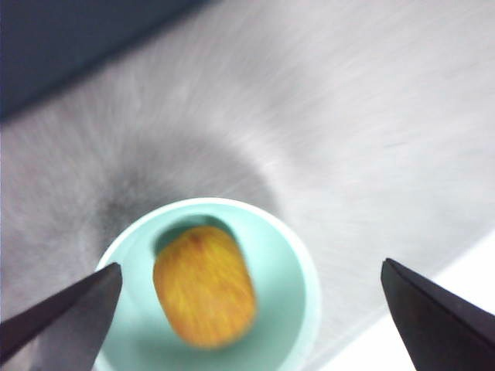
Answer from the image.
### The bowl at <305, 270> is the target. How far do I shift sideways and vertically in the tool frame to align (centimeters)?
3.1 centimeters right / 5.2 centimeters down.

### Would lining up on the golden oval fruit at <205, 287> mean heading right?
No.

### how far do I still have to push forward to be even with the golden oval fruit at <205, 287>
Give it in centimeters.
6.7 centimeters.

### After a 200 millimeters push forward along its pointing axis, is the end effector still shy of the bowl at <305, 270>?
No.

